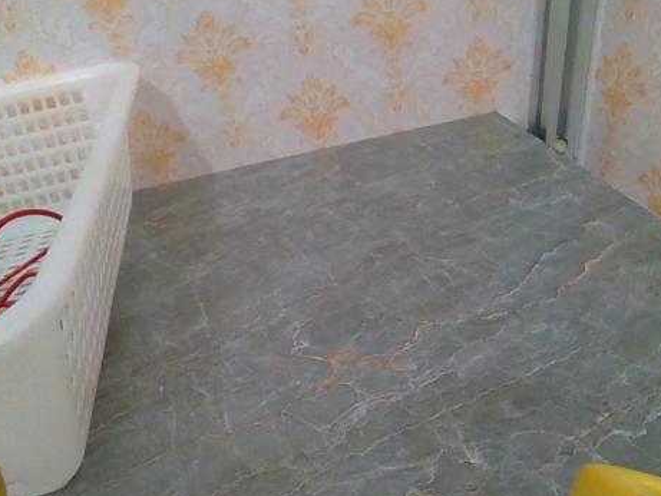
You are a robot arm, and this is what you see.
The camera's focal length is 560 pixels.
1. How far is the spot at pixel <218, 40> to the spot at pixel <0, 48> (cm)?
16.3
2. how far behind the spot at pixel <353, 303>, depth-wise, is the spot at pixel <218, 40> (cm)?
13.2
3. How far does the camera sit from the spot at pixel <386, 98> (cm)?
49.2
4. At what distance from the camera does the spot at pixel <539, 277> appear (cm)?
30.9
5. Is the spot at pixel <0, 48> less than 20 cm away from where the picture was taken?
no
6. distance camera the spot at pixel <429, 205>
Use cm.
38.9
